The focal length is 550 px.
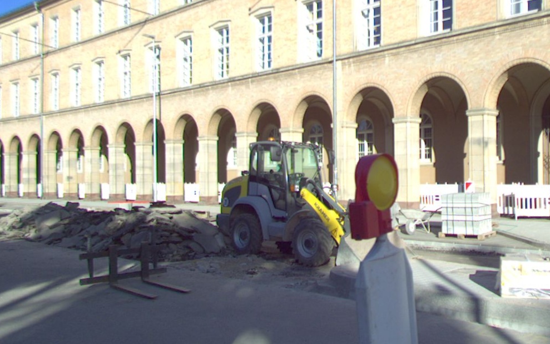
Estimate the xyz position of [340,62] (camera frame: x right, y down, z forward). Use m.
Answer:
(2.59, -4.13, 21.38)

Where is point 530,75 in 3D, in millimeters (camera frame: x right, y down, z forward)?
(8751, -3205, 17971)

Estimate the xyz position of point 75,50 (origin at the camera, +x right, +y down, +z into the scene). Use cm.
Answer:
(-1282, -775, 3865)

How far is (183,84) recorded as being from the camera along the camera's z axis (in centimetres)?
3030

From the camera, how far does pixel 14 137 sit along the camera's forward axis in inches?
1780

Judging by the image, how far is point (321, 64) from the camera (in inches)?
869

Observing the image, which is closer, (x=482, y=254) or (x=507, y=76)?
(x=482, y=254)

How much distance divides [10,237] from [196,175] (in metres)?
19.4

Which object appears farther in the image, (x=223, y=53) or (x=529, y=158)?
(x=223, y=53)

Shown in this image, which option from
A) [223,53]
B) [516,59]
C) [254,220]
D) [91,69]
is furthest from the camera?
[91,69]

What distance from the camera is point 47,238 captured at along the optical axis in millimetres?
15067

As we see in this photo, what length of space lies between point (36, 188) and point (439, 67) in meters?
35.5

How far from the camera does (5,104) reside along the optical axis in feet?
152

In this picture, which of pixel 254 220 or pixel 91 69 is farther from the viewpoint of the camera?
pixel 91 69

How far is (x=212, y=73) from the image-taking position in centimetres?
2793

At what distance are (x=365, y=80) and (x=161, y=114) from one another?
14371 millimetres

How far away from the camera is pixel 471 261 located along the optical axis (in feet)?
35.0

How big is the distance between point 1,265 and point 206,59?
19017 millimetres

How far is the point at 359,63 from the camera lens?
67.8 ft

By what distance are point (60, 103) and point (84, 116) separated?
3.49 m

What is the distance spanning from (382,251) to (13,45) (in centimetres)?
4292

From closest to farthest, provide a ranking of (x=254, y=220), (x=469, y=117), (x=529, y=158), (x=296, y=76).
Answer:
(x=254, y=220)
(x=529, y=158)
(x=469, y=117)
(x=296, y=76)

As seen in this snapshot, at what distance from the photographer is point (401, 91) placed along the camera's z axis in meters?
19.2
